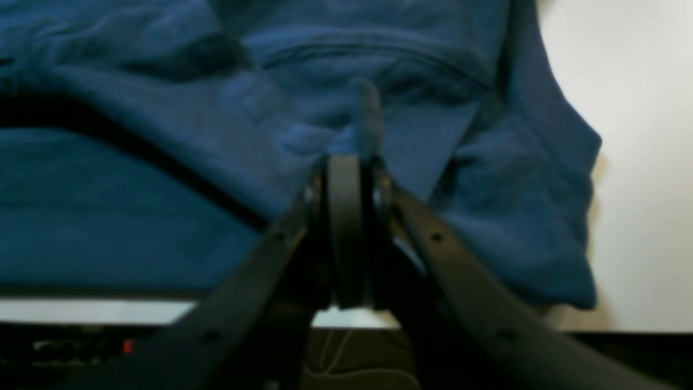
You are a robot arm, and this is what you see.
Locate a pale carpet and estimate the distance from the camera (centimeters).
I can't see the pale carpet here.
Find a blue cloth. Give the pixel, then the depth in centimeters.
134,169, 16.3cm
